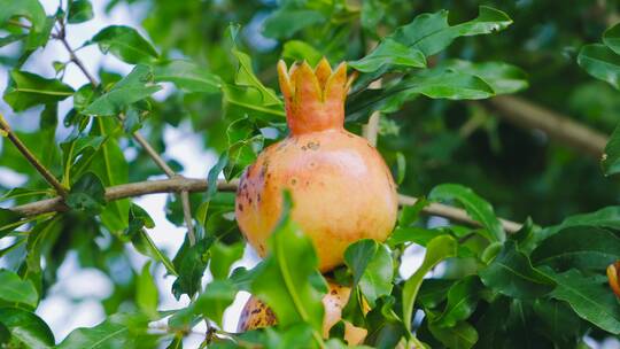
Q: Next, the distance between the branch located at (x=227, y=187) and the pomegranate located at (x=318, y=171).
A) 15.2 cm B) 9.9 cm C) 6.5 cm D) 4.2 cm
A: A)
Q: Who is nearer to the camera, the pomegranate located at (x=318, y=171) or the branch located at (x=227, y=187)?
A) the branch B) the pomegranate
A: B)
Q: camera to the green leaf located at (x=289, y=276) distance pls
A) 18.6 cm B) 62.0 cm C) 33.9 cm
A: B)
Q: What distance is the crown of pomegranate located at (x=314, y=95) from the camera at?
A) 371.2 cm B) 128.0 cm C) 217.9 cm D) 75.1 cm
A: D)
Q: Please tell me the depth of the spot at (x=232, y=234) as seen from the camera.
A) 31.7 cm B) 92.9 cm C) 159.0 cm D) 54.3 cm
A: B)
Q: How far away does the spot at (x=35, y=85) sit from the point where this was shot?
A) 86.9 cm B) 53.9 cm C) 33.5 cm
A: A)
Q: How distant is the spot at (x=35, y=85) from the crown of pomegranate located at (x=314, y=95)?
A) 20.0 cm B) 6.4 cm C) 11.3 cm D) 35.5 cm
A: A)
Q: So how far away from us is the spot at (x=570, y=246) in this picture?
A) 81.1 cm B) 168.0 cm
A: A)
